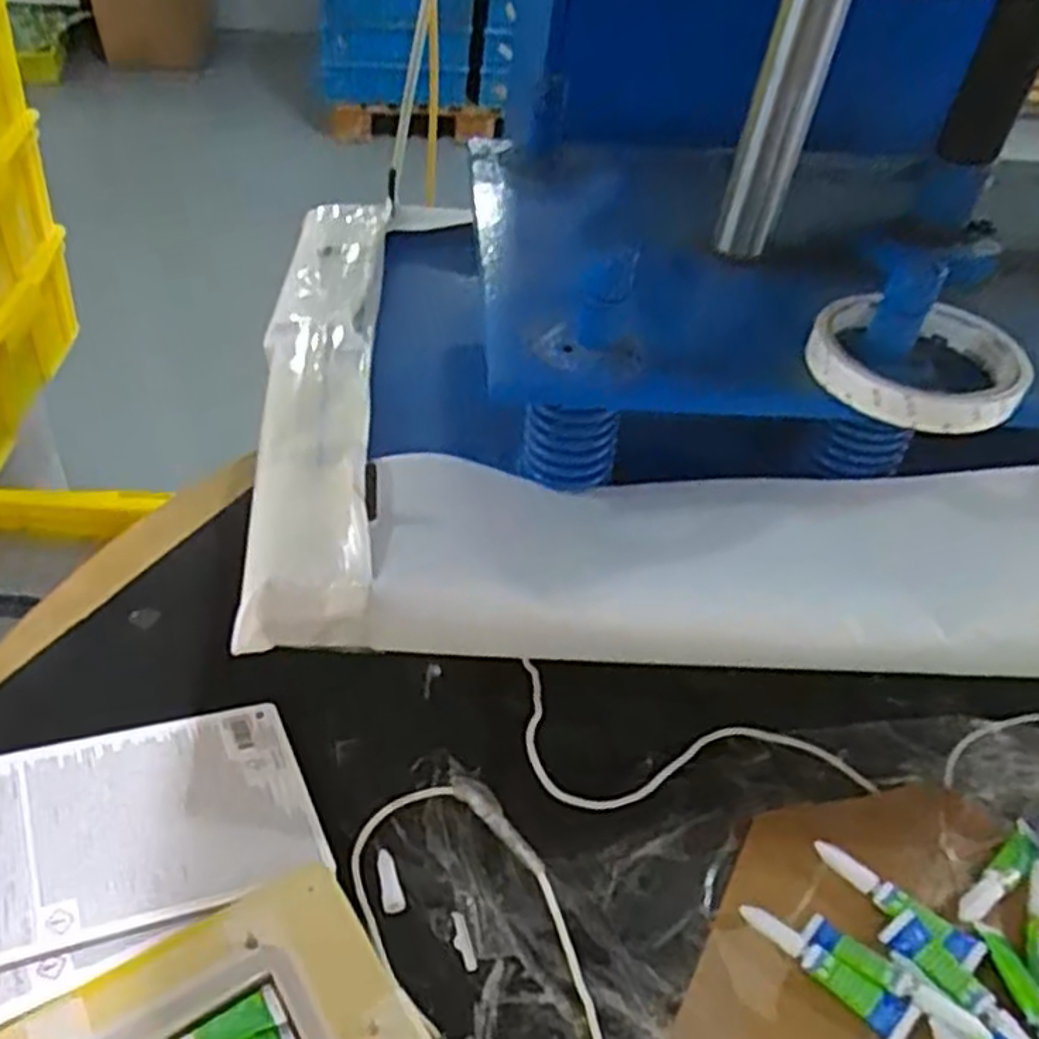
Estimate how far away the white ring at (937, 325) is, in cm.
42.1
